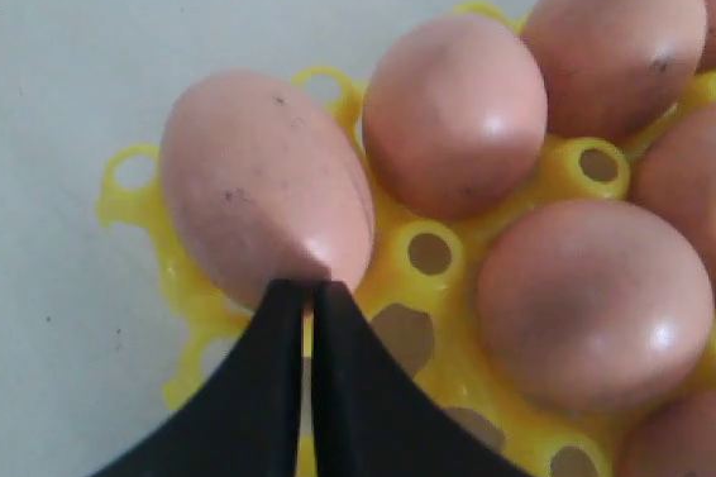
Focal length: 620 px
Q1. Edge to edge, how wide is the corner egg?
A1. about 42 mm

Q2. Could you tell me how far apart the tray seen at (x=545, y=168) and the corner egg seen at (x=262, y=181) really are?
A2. about 73 mm

